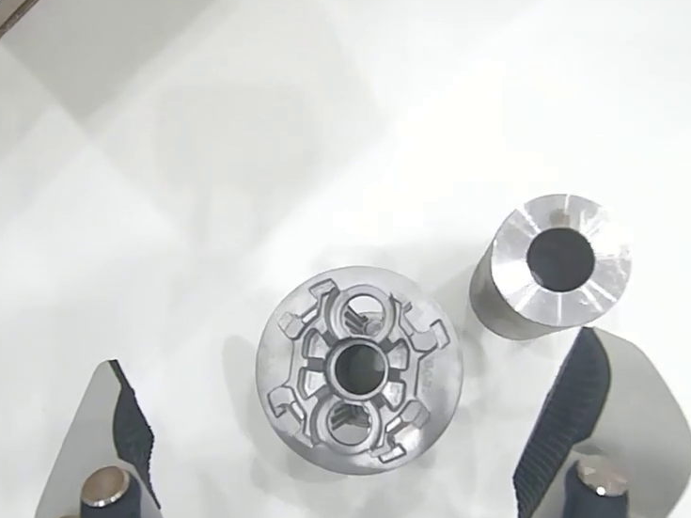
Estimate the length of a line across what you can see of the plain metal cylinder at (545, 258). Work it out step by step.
Actual size ≈ 3.7 cm
Opposite edges: (530, 200), (563, 328)
Size in the image = √((563 − 530)² + (328 − 200)²) = 132 px
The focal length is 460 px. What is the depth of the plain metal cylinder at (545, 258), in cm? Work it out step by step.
Depth = focal length × actual size / size in the image = 460 × 3.7 / 132 = 12.9 cm
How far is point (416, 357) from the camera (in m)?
0.13
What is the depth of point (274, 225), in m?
0.18
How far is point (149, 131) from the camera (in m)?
0.20
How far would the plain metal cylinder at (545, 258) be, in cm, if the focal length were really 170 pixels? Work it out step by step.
Depth = focal length × actual size / size in the image = 170 × 3.7 / 132 = 4.8 cm
